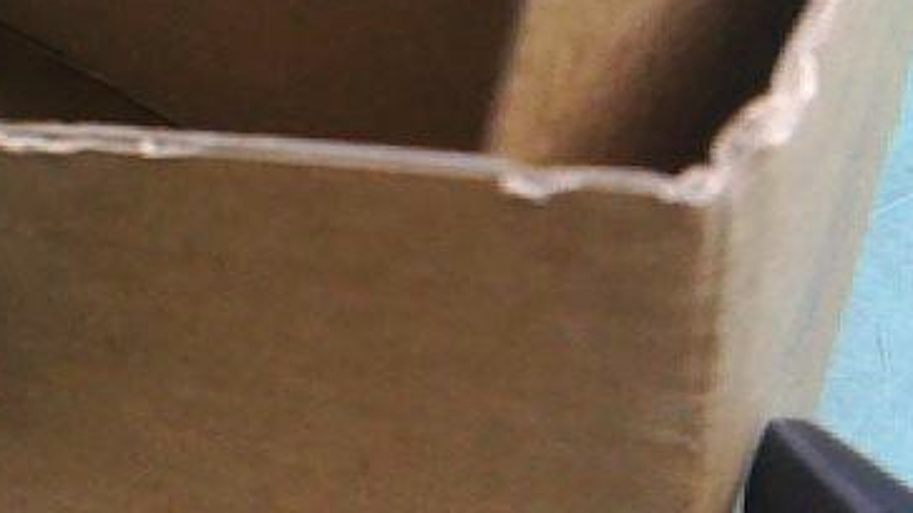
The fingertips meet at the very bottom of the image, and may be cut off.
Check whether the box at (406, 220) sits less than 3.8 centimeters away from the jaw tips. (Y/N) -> N
